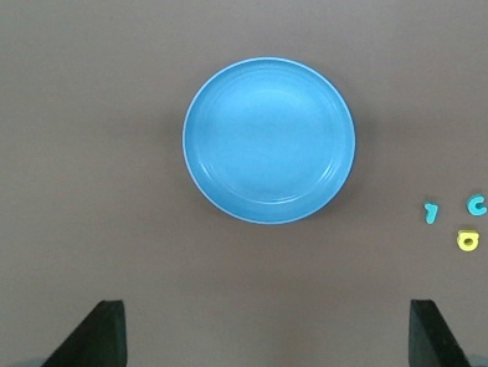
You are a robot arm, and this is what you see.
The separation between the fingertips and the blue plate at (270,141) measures 413 mm.
